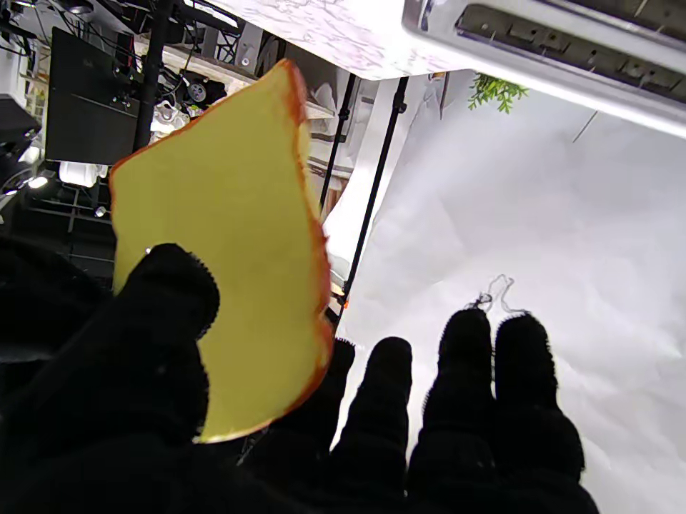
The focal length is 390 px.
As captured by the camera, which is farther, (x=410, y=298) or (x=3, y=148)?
(x=410, y=298)

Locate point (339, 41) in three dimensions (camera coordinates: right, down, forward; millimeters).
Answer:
(-5, -381, 705)

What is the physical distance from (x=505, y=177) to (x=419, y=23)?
68.3 cm

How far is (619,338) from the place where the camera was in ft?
2.132

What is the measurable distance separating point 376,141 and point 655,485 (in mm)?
970

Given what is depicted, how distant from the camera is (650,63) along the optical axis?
17.7 cm

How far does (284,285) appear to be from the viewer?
0.141 meters

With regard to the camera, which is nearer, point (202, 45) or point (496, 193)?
point (496, 193)

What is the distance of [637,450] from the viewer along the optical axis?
592 millimetres

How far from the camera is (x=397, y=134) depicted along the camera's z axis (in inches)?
39.33

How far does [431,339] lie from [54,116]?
3.307ft

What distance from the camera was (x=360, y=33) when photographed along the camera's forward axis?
65.0cm

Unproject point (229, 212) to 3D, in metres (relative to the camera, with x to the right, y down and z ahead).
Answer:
(-0.044, -0.017, 0.153)

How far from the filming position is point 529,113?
74.7 cm

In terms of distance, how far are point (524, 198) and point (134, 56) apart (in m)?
1.410

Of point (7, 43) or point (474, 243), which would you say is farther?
point (7, 43)

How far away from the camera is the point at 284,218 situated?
14.5 cm
